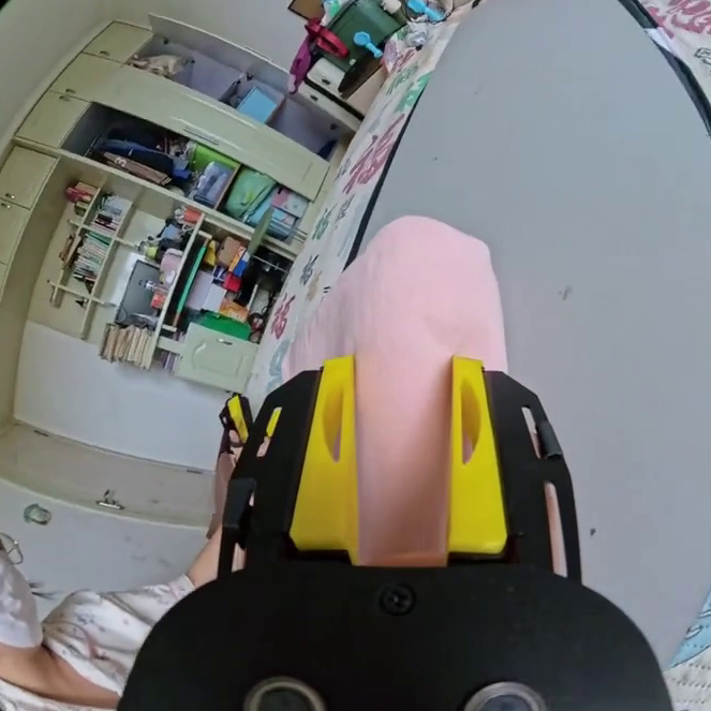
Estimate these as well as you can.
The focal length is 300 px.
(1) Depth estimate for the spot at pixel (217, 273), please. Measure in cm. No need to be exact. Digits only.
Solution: 272
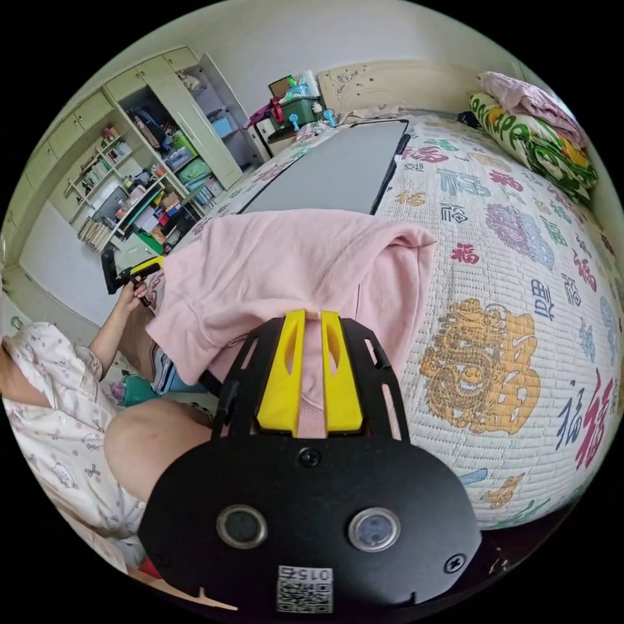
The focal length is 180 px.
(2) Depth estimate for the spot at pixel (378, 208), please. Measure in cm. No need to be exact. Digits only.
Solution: 39
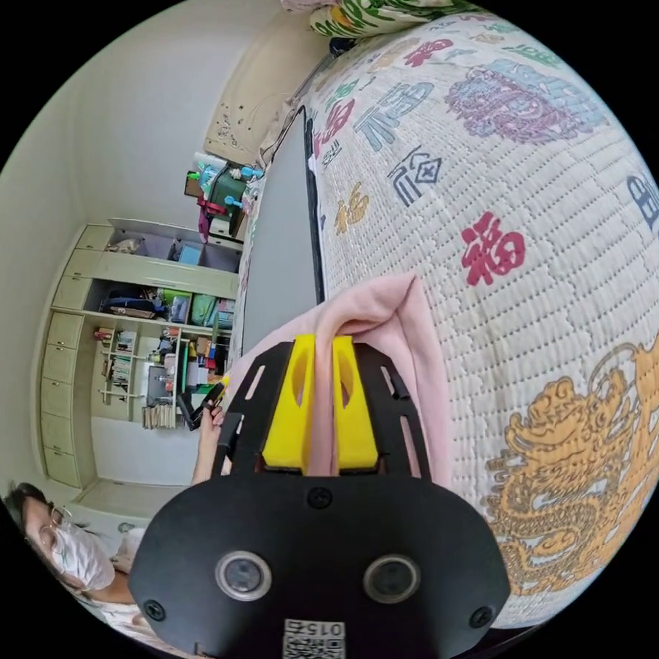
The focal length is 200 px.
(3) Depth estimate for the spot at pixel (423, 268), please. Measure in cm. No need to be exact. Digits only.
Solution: 18
